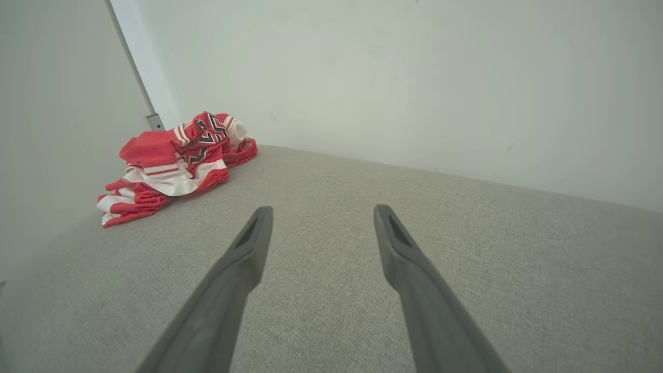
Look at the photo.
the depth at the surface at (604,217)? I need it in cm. Around 25.6 cm.
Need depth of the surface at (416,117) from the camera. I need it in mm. Around 522 mm.
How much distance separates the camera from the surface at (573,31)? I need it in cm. Around 34.1 cm.
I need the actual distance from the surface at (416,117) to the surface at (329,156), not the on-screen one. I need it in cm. Around 20.6 cm.
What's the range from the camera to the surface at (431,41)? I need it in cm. Around 44.5 cm.
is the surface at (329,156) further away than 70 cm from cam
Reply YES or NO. NO.
